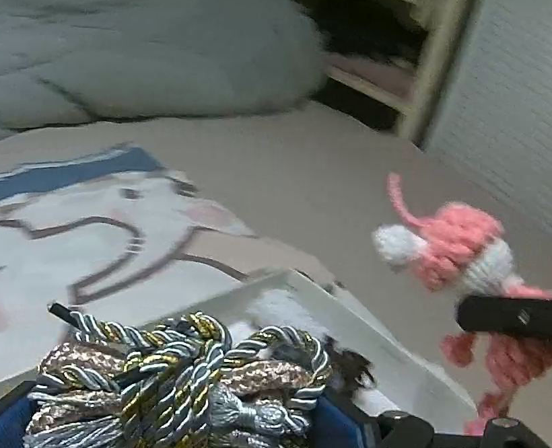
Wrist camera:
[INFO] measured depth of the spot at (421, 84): 44 inches.
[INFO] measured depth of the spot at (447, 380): 18 inches.
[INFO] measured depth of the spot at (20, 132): 28 inches.
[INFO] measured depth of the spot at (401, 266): 9 inches.
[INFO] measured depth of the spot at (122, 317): 17 inches.
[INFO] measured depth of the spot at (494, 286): 9 inches.
